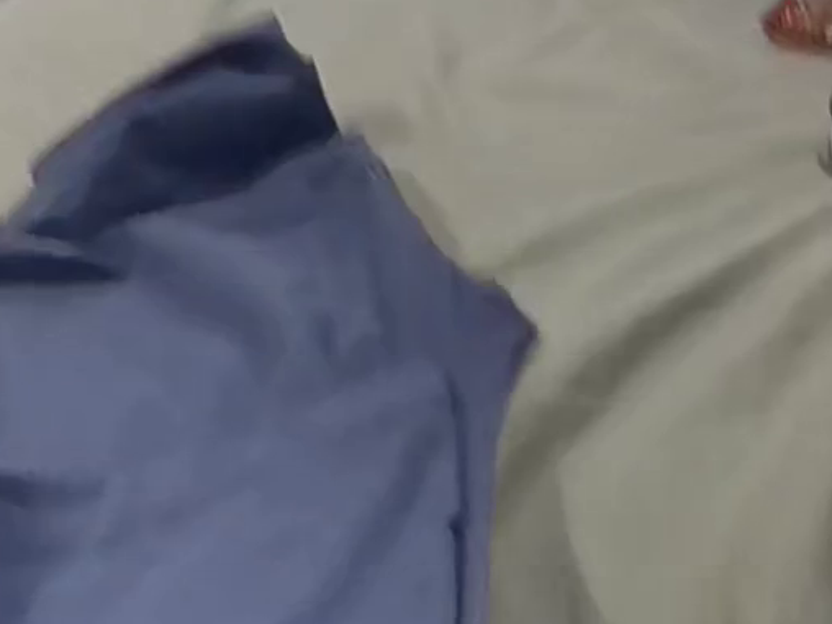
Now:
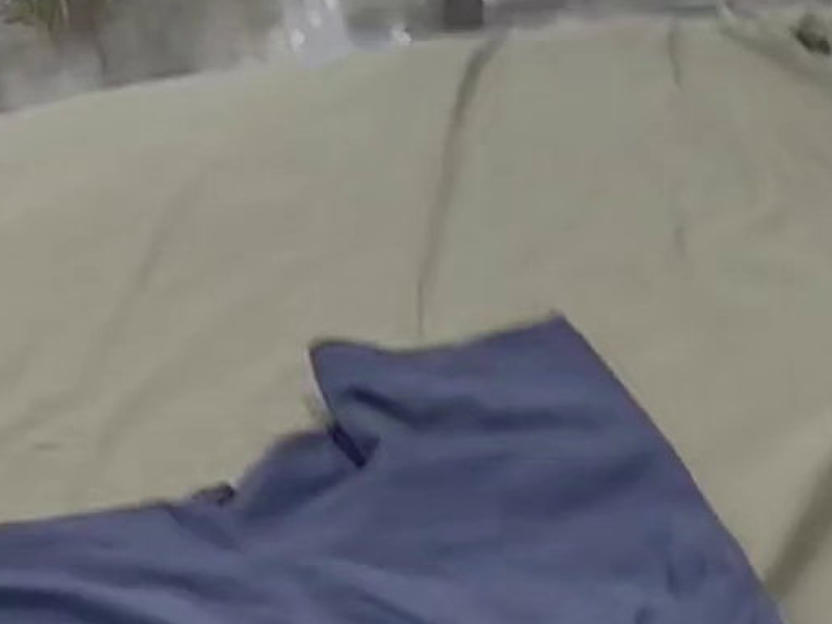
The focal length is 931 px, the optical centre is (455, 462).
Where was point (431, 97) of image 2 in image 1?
out of view
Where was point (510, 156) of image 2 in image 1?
[280, 19]
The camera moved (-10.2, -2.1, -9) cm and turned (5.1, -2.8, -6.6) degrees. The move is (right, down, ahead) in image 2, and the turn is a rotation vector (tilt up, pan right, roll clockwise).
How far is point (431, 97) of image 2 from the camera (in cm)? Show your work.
Match in image 1: out of view, so can't triangulate
Estimated depth ≈ 85.2 cm
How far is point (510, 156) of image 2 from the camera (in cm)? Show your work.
Match in image 1: (280, 19)
Lens distortion: too large to triangulate
Estimated depth ≈ 71.0 cm
